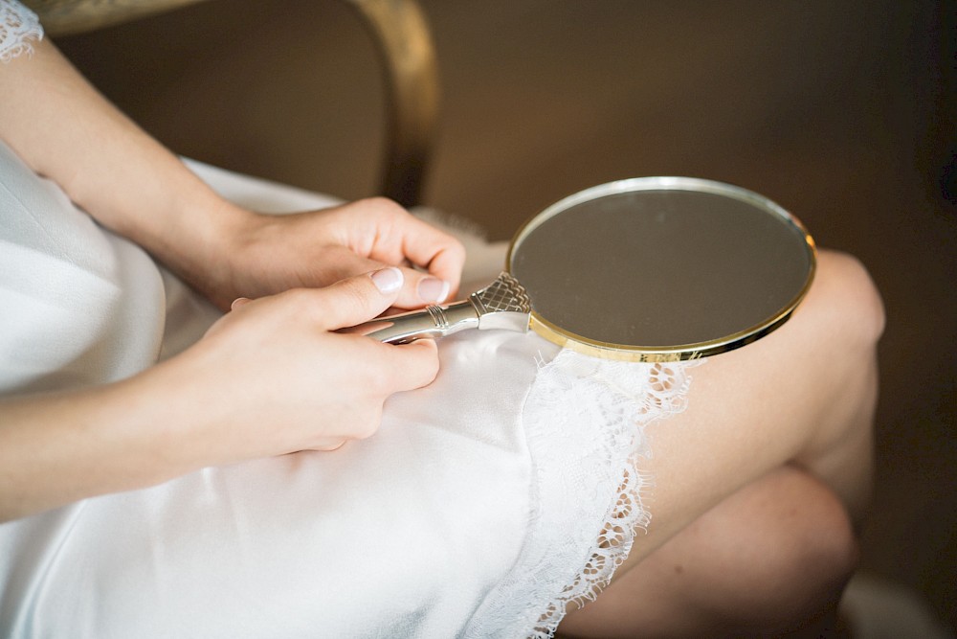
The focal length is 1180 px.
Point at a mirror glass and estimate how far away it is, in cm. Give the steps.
Location: (662, 262)
Edges: (507, 264), (812, 259)
Apparent span = √((812 - 507)² + (264 - 259)²) = 305 px
True span ≈ 13.6 cm
Distance = focal length · true span / apparent span = 1180 · 13.6 / 305 = 52.6 cm
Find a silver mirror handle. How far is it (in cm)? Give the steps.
Location: (425, 323)
Edges: (366, 333), (478, 313)
Apparent span = √((478 - 366)² + (333 - 313)²) = 114 px
True span ≈ 4.5 cm
Distance = focal length · true span / apparent span = 1180 · 4.5 / 114 = 46.6 cm
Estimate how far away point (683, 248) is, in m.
0.53
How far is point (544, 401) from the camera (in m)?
0.46
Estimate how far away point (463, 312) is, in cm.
47.8
